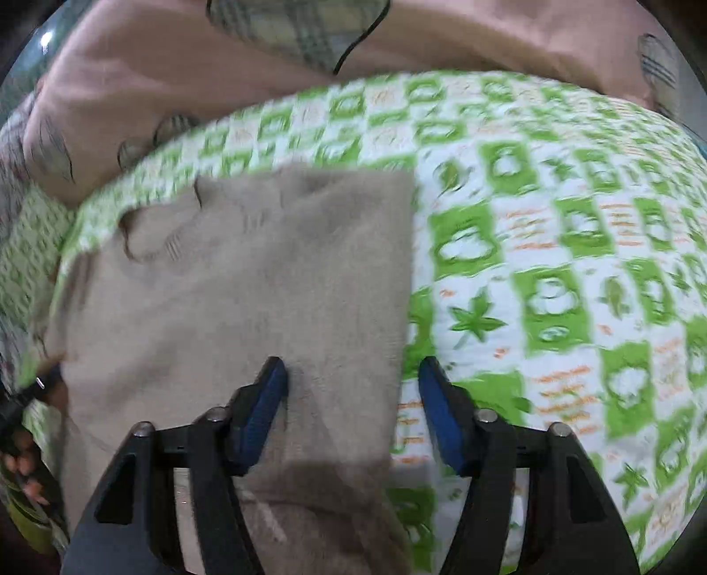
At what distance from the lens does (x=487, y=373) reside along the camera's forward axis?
0.354 feet

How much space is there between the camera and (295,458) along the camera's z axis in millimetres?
108

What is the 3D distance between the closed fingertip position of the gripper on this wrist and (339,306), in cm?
3.0

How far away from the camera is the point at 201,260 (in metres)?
0.193

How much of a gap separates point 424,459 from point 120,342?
25.5 centimetres

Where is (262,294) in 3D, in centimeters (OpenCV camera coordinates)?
(-5.3, 0.2, 15.6)

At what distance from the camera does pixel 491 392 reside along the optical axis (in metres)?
0.103

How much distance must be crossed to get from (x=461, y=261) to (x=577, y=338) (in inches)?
2.97

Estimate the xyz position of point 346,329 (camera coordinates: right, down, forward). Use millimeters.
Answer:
(-3, 18, 130)

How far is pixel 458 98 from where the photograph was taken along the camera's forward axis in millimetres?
206

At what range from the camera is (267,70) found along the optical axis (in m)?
0.248

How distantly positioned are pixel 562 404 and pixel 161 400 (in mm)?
236

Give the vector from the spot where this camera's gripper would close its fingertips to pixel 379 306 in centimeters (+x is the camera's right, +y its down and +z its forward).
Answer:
(1.2, -2.9, 0.1)

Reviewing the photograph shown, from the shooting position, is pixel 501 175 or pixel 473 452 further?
pixel 501 175

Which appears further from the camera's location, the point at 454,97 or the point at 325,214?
the point at 454,97

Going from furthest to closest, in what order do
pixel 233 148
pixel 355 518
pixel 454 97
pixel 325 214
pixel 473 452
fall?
1. pixel 233 148
2. pixel 454 97
3. pixel 325 214
4. pixel 355 518
5. pixel 473 452

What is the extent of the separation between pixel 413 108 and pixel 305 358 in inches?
9.47

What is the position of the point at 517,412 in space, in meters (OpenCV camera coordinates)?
(0.072, 0.053, 0.094)

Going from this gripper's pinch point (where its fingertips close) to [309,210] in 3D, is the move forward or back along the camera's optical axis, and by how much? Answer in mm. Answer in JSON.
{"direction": "forward", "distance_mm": 30}

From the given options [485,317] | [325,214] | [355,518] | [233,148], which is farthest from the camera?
[233,148]

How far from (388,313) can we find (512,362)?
2.53 inches

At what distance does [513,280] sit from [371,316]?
0.076m

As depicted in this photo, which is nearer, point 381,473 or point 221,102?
point 381,473

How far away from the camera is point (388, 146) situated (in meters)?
0.179

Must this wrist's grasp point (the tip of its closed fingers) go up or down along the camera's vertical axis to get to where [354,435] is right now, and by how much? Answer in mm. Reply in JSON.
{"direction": "down", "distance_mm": 28}

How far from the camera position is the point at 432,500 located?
0.089 meters

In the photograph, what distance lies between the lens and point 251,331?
0.487 ft
